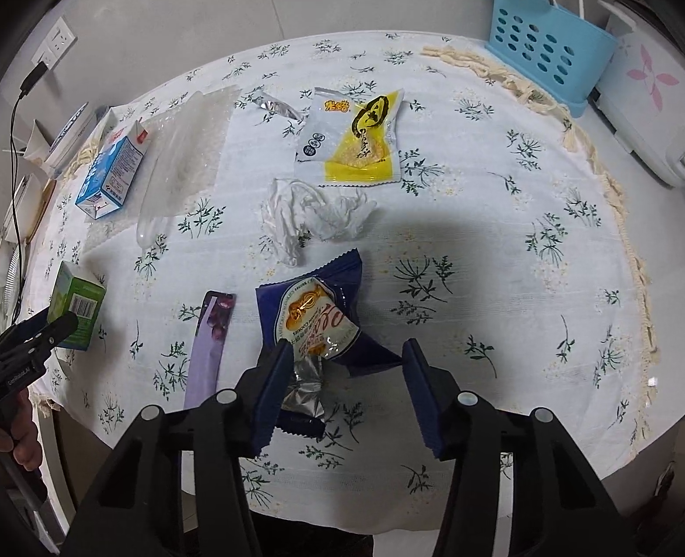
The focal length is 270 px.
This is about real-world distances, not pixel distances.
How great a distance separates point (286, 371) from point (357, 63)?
0.32 m

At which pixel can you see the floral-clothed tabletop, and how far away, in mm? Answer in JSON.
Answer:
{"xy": [497, 257], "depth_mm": 154}

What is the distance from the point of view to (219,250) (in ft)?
0.60

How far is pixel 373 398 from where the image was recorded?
14.0 centimetres

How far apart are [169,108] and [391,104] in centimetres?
33.2

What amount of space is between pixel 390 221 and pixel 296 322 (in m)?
0.09

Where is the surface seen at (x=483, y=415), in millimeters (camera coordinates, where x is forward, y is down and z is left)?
(64, 40, -41)

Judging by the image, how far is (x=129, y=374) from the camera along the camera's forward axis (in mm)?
164

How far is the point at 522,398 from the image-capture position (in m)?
0.12

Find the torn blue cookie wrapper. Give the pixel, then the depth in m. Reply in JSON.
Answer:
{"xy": [317, 322], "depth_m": 0.124}

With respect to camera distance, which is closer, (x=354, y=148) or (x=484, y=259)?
(x=484, y=259)

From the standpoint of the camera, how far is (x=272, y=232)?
0.17 metres

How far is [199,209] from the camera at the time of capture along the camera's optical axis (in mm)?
199

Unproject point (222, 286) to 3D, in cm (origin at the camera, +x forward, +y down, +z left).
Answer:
(17.4, 0.5, 8.3)

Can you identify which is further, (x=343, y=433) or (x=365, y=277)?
(x=365, y=277)

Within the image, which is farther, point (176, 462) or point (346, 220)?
point (346, 220)

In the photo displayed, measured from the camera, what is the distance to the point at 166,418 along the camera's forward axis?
0.210 feet

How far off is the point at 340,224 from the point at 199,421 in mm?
123

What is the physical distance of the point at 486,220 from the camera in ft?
0.53
